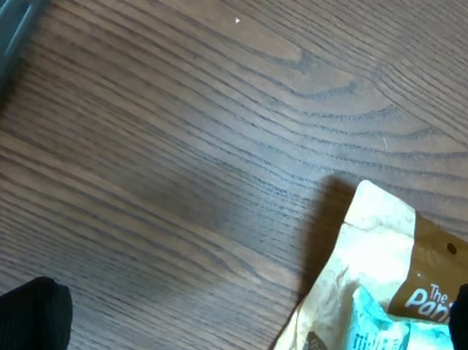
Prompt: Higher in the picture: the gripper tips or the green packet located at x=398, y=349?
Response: the gripper tips

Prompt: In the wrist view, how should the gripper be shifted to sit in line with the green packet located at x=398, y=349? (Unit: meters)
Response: right: 0.071 m; down: 0.099 m

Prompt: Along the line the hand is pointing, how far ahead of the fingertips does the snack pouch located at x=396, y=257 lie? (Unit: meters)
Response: 0.102 m

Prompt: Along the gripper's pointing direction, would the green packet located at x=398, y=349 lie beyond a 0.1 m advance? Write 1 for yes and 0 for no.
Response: 0

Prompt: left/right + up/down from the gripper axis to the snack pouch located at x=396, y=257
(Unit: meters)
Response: right: 0.077 m; down: 0.071 m

